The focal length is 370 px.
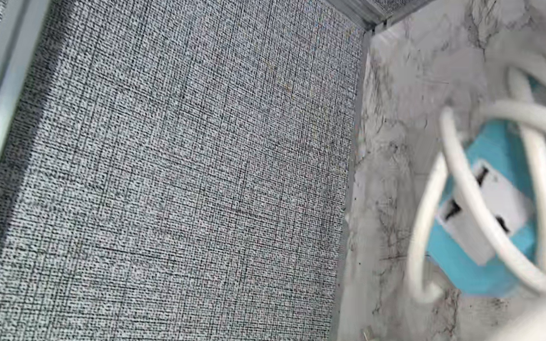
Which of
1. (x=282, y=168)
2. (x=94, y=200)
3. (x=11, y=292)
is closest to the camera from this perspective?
(x=11, y=292)

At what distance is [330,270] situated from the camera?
607 millimetres

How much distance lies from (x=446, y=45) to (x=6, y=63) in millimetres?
526

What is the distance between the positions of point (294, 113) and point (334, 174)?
0.12 m

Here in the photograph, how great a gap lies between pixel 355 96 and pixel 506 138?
1.834 feet

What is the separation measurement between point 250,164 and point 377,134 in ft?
0.69

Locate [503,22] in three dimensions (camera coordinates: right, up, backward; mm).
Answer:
(300, 179, -468)

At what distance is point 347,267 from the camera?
0.57m

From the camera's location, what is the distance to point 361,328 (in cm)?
50.7

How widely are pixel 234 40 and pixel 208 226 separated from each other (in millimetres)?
259

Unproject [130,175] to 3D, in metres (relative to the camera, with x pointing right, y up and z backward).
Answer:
(-0.168, -0.008, -0.480)

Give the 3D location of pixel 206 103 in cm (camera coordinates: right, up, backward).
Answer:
(-8.7, 8.3, -54.4)

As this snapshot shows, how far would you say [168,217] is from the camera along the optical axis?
497mm

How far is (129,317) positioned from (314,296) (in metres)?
0.27

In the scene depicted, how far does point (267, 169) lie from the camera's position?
22.81 inches

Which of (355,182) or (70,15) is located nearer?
(70,15)

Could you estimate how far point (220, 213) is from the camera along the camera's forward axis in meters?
0.53

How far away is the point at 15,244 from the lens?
412 millimetres

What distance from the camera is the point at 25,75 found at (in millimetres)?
409

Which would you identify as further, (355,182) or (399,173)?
(355,182)

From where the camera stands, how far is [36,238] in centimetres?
42.3

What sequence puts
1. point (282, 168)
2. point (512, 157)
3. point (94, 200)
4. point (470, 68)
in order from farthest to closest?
point (282, 168) → point (470, 68) → point (94, 200) → point (512, 157)
